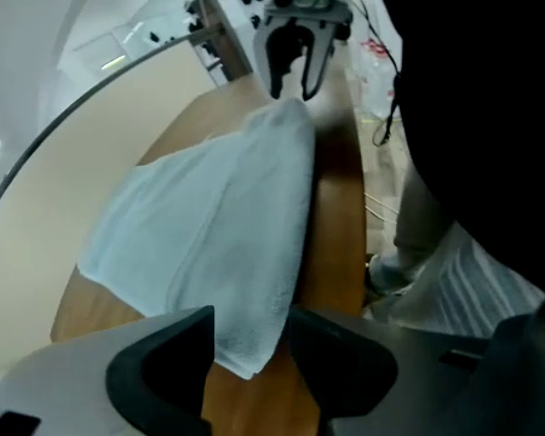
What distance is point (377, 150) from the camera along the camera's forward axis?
3.608 ft

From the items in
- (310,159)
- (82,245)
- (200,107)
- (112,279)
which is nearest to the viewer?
(310,159)

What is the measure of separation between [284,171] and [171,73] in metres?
0.761

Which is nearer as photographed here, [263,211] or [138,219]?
[263,211]

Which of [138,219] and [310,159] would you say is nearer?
[310,159]

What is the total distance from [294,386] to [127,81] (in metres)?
0.796

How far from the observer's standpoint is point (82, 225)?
1.075ft

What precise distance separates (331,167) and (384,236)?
794 mm

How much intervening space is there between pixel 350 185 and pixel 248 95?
0.405 m

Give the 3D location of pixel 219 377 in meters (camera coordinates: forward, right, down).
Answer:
(0.114, -0.038, 0.129)

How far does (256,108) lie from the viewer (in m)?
0.354

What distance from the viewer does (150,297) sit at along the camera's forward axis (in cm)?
17.5

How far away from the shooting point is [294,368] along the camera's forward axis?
10.5 cm

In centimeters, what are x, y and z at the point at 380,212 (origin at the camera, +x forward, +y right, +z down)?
(88.4, 55.7, -2.9)

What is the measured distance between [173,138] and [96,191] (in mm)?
268

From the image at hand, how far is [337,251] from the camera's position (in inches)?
5.66

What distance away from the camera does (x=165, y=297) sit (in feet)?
0.551

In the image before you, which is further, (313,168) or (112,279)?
(112,279)

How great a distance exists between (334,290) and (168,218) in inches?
9.15

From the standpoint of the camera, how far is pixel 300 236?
0.151 meters

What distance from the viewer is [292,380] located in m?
0.100

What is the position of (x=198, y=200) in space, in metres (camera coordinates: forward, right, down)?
(0.237, -0.102, -0.025)

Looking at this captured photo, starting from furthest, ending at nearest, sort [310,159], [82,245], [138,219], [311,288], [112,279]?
[82,245] > [138,219] > [112,279] > [310,159] > [311,288]
